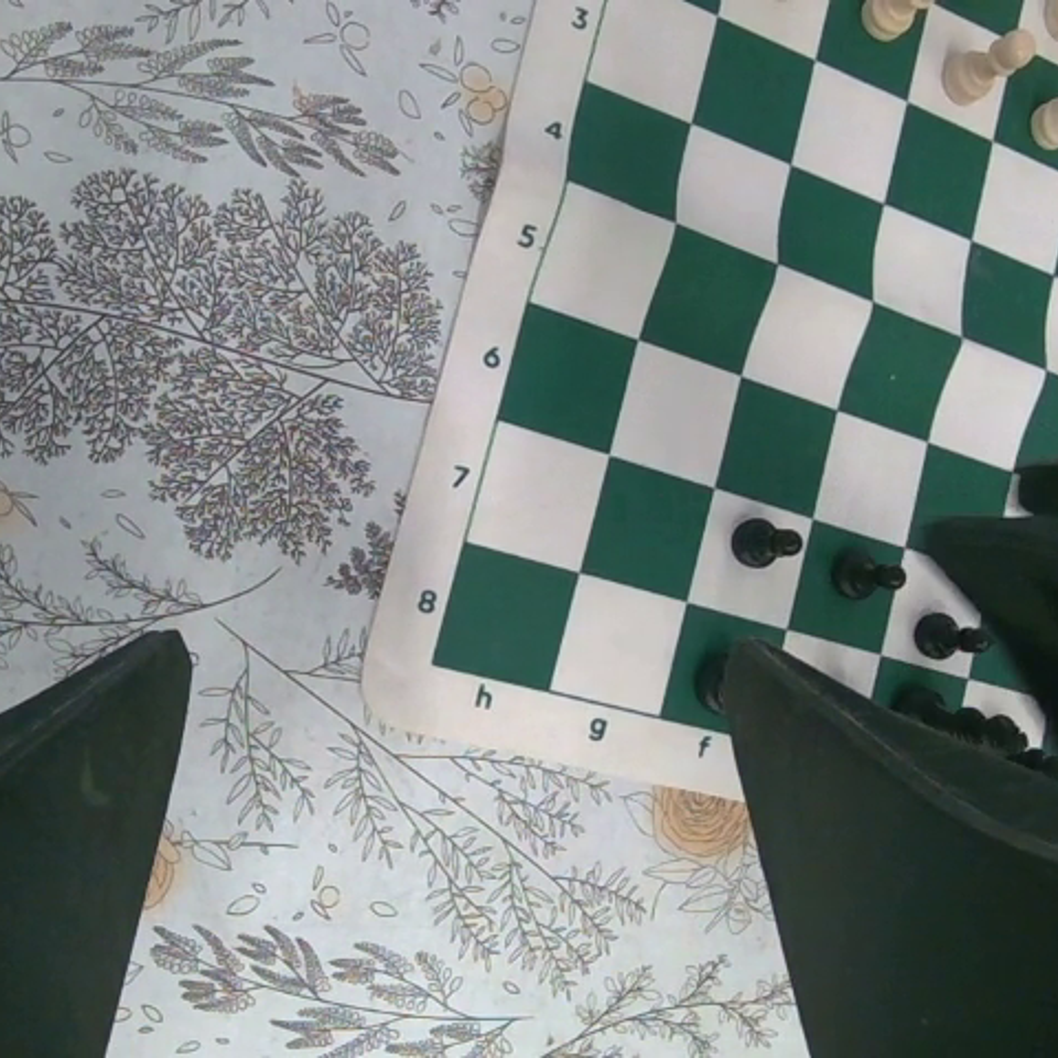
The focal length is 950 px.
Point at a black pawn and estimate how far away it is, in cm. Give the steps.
Position in the image: (862, 574)
Opposite edges: (834, 574), (904, 574)
Apparent size = 904 - 834 = 70 px
True size ≈ 2.2 cm
Distance from the camera = focal length × true size / apparent size = 950 × 2.2 / 70 = 29.9 cm
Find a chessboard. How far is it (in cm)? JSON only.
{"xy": [829, 303], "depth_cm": 30.9}
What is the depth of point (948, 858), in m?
0.082
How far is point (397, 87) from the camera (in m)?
0.275
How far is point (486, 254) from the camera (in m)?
0.279
